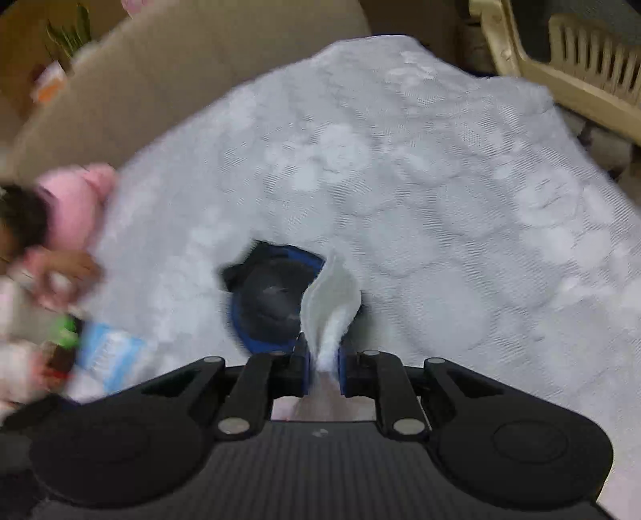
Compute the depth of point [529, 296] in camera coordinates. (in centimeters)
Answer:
Roughly 17.5cm
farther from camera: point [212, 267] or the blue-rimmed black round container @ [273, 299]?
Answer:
Point [212, 267]
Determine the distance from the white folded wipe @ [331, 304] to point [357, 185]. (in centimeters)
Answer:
Roughly 17.3cm
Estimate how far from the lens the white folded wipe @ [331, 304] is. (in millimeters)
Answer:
Roughly 143mm
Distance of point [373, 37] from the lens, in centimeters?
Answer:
Roughly 50.8cm
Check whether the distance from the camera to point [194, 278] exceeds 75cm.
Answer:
Nope
